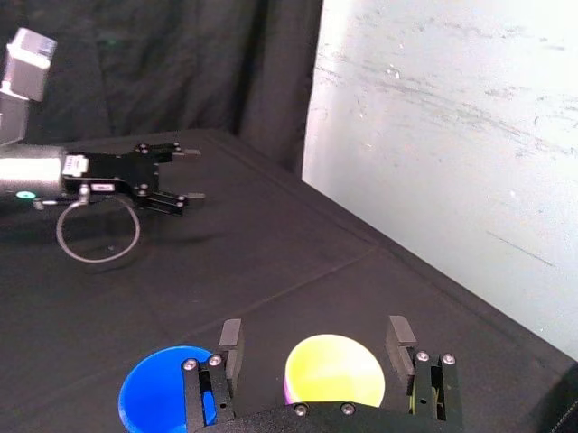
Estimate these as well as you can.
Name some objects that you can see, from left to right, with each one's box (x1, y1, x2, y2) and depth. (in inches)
- blue cup: [118, 346, 216, 433], 9.6 in
- yellow cup: [284, 335, 386, 407], 10.8 in

